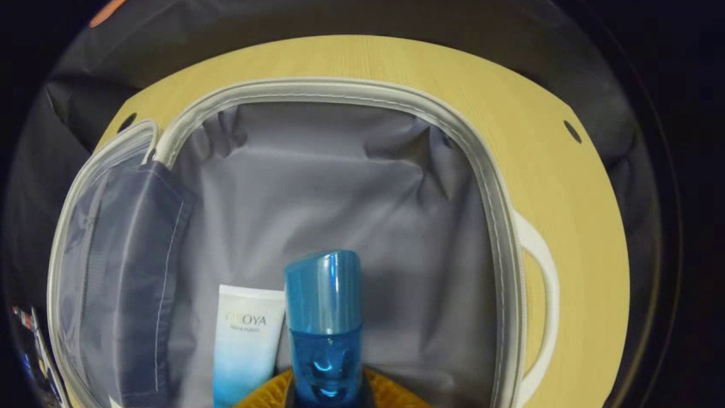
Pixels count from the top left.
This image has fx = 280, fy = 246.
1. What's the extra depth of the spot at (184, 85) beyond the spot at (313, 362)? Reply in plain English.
The gap is 28.6 cm.
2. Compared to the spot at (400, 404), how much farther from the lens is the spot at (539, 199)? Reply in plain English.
15.9 cm.
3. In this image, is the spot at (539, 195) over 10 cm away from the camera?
Yes.
